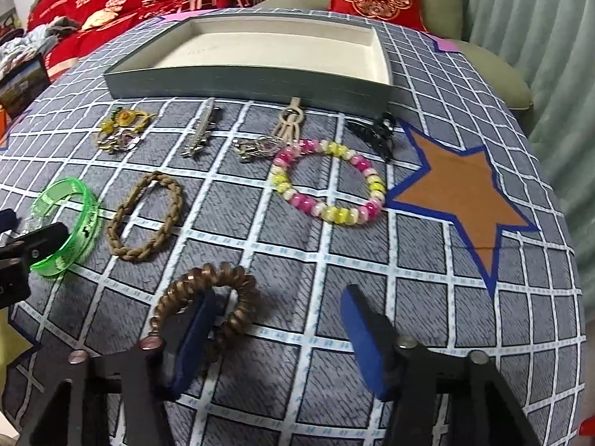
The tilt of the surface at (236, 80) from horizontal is 88 deg.
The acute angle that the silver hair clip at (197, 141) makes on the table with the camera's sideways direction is 85 deg.
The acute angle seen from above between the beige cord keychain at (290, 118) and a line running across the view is 81 deg.
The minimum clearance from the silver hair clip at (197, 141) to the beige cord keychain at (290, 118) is 2 inches.
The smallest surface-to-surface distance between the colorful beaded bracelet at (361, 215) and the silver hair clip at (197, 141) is 2 inches.
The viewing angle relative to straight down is 32 deg.
